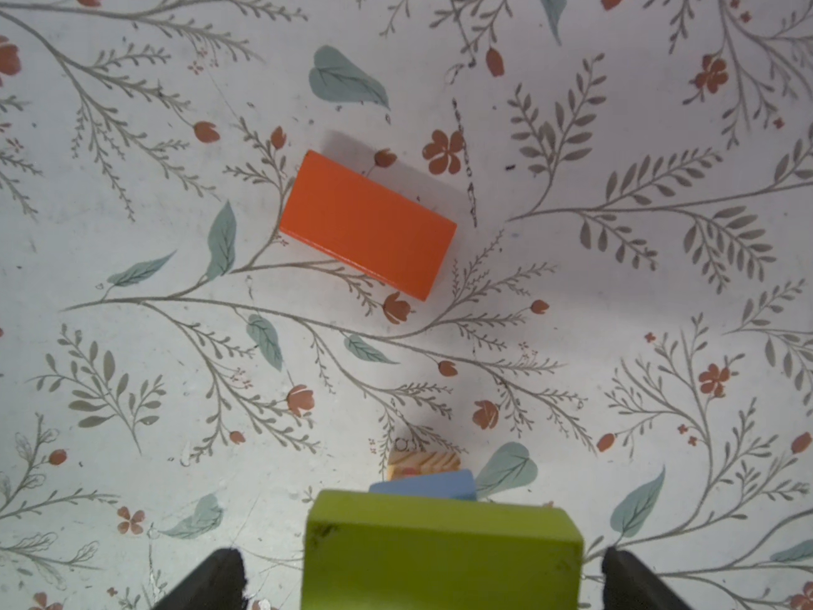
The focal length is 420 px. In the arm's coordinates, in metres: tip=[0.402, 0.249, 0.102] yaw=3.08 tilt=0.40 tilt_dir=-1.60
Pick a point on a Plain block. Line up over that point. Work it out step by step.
Plain block: pixel (434, 582)
Spot straight below the gripper: (419, 575)
Gap right in the picture ≈ 0.003 m
Gap up in the picture ≈ 0.002 m
Picture right, in the arm's axes = (cos(yaw), sin(yaw)) = (cos(3.08), sin(3.08)) = (-0.998, 0.062)
Picture up, in the arm's axes = (-sin(yaw), cos(yaw)) = (-0.062, -0.998)
Move = gap right × picture right + gap up × picture up = 0.003 × (-0.998, 0.062) + 0.002 × (-0.062, -0.998) = (-0.003, -0.002) m
New position = tip + move = (0.402, 0.249) + (-0.003, -0.002) = (0.399, 0.247) m
Distance to move = √((-0.003)² + (-0.002)²) = 0.004 m
Lined up already (within 0.02 m)? 0.004 < 0.02, so yes
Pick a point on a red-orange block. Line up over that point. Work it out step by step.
Red-orange block: pixel (363, 224)
Spot straight below the gripper: (419, 575)
Gap right in the picture ≈ -0.021 m
Gap up in the picture ≈ 0.085 m
Picture right, in the arm's axes = (cos(yaw), sin(yaw)) = (cos(3.08), sin(3.08)) = (-0.998, 0.062)
Picture up, in the arm's axes = (-sin(yaw), cos(yaw)) = (-0.062, -0.998)
Move = gap right × picture right + gap up × picture up = -0.021 × (-0.998, 0.062) + 0.085 × (-0.062, -0.998) = (0.016, -0.086) m
New position = tip + move = (0.402, 0.249) + (0.016, -0.086) = (0.418, 0.163) m
Distance to move = √(0.016² + (-0.086)²) = 0.087 m
Lined up already (within 0.02 m)? 0.087 ≥ 0.02, so no
